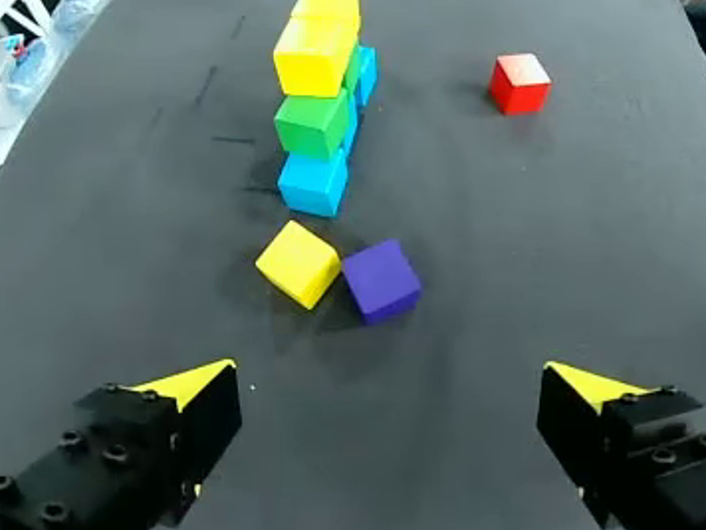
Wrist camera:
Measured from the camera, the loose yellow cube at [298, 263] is 208mm away.
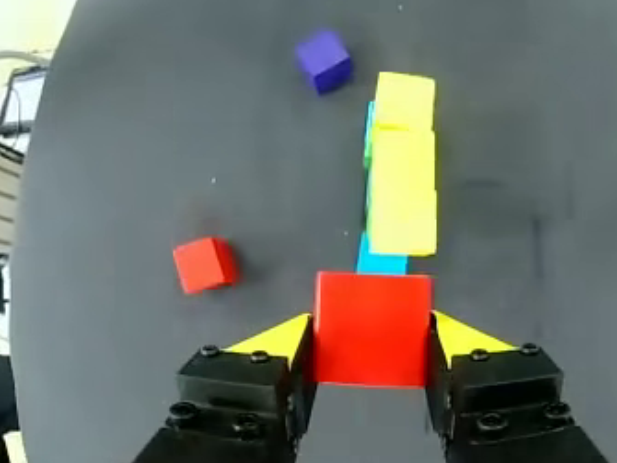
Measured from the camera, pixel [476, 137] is 264mm away.
